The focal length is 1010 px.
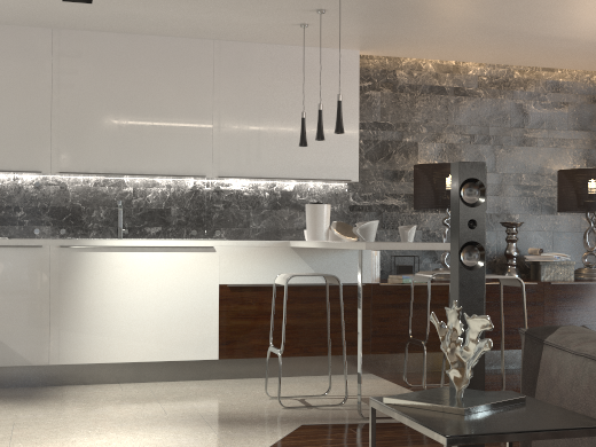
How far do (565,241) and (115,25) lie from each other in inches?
165

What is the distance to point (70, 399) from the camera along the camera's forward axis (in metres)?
6.49

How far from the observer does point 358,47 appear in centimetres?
781

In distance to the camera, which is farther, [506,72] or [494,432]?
[506,72]

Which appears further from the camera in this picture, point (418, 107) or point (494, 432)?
point (418, 107)

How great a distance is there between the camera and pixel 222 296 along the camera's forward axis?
287 inches

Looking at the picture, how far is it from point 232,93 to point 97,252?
1579mm

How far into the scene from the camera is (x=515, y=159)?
8.60m

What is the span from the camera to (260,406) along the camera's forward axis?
20.2 feet

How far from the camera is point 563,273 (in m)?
8.18

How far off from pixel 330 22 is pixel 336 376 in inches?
101

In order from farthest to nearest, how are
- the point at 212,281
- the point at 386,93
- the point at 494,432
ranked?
the point at 386,93, the point at 212,281, the point at 494,432

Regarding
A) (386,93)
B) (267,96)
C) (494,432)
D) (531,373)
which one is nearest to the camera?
(494,432)

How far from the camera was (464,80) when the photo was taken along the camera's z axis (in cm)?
850

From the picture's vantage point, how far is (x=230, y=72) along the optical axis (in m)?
7.69

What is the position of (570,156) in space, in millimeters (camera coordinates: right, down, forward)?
(2404, -594, 8725)

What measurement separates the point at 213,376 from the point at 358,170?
1947 millimetres

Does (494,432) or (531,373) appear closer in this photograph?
(494,432)

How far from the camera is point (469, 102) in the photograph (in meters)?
8.51

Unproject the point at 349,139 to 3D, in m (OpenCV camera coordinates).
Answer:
(0.40, -0.66, 7.89)

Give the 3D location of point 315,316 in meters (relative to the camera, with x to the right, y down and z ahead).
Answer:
(0.13, 0.69, 7.45)

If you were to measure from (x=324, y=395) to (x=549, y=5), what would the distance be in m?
2.87

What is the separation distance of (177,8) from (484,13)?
6.54ft
